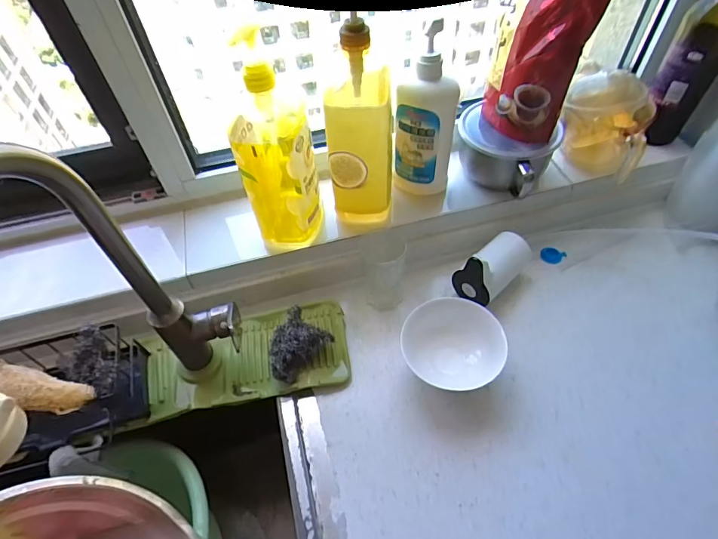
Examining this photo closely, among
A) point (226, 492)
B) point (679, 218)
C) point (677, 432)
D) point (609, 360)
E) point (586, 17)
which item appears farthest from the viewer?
point (226, 492)

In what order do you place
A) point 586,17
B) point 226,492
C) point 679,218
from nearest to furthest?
point 586,17
point 679,218
point 226,492

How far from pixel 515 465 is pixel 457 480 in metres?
0.073

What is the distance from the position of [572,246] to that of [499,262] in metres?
0.173

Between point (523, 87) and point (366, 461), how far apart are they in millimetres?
506

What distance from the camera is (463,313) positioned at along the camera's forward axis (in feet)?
1.844

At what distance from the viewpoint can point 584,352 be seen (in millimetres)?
596

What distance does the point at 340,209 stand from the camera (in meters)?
0.653

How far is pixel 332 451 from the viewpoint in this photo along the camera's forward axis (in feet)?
1.732

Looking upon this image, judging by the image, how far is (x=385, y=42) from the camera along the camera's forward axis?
0.546m

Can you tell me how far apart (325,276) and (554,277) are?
1.153 feet

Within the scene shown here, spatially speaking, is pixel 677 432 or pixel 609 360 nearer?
pixel 677 432

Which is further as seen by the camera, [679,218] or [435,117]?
[679,218]

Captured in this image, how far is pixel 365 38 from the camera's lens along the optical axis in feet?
1.560

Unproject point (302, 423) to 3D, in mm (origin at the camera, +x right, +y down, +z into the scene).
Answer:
(-72, 195, 548)

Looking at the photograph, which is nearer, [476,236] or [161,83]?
[161,83]

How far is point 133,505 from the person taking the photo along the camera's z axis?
413 millimetres

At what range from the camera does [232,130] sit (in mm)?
516

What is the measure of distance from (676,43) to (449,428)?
615mm

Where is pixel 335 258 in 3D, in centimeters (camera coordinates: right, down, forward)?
(-3.6, -1.6, 64.9)

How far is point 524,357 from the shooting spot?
59.2 cm

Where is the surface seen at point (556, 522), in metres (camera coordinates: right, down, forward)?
(0.218, 0.279, 0.477)

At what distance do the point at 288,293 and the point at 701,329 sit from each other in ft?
1.950
